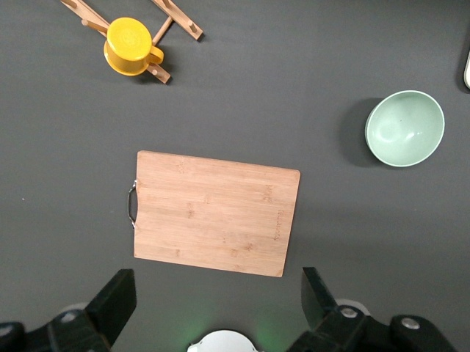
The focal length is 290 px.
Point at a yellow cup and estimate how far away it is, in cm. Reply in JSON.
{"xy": [129, 50], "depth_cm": 44.4}
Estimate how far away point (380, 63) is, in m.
0.530
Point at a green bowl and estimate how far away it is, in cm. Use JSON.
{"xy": [405, 125], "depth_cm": 54.2}
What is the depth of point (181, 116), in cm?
56.9
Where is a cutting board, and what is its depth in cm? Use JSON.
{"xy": [214, 214], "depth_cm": 59.5}
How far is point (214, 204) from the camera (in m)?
0.591
